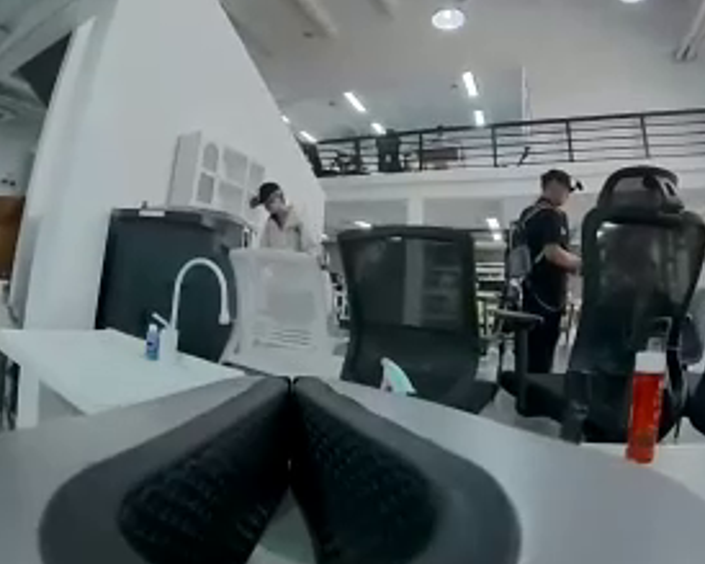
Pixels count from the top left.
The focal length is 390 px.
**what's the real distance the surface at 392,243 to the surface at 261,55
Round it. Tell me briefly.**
About 7.4m apart.

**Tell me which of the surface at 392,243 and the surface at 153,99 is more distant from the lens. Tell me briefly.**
The surface at 153,99 is deeper.

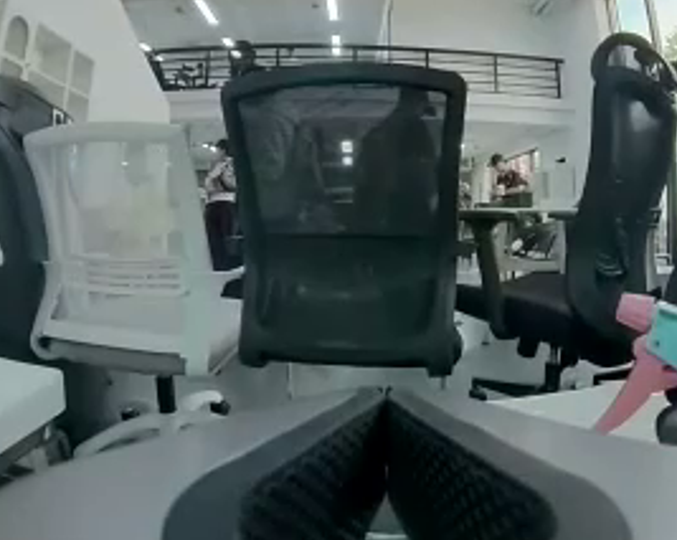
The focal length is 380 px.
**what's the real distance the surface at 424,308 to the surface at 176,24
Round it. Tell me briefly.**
About 7.1m apart.

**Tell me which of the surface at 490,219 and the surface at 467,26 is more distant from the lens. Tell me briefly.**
The surface at 467,26 is deeper.

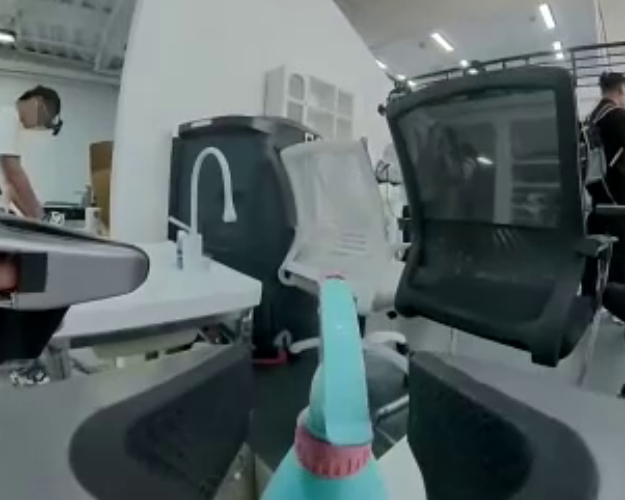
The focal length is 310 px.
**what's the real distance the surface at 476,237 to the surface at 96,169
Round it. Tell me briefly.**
About 2.5m apart.

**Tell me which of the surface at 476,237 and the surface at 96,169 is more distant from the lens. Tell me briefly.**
The surface at 96,169 is deeper.

